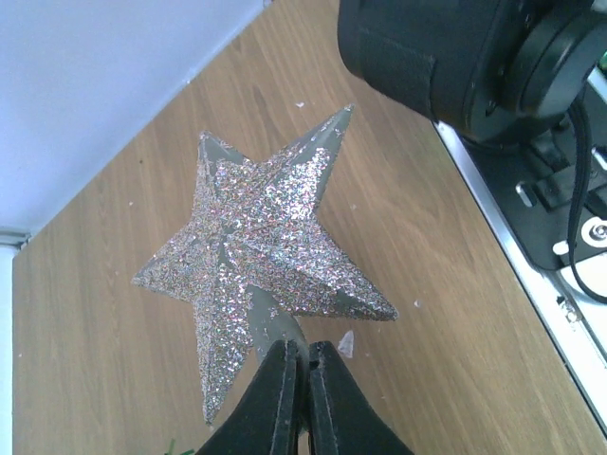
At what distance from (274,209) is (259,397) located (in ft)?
0.190

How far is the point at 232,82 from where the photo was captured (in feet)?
1.273

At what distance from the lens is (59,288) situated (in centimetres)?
53.2

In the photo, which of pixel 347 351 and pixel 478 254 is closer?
pixel 478 254

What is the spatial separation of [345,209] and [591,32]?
0.629ft

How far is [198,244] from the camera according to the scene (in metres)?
0.123

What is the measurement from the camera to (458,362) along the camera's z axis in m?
0.227

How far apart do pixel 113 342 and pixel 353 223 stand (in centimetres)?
33.3

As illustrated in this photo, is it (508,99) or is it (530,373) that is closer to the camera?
(508,99)

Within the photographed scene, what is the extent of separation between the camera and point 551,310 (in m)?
0.206

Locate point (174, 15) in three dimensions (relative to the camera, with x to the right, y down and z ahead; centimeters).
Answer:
(-14.8, -25.0, 42.6)

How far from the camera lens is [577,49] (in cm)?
10.9

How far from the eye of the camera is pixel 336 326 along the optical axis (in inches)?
10.91

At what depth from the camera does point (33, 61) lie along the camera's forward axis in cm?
42.2

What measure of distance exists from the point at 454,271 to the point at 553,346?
0.065 m

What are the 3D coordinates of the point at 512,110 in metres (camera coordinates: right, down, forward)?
(0.072, -0.041, 0.126)

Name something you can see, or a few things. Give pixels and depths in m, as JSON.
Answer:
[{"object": "glitter star", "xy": [256, 251], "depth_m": 0.108}]

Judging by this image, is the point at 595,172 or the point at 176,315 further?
the point at 176,315
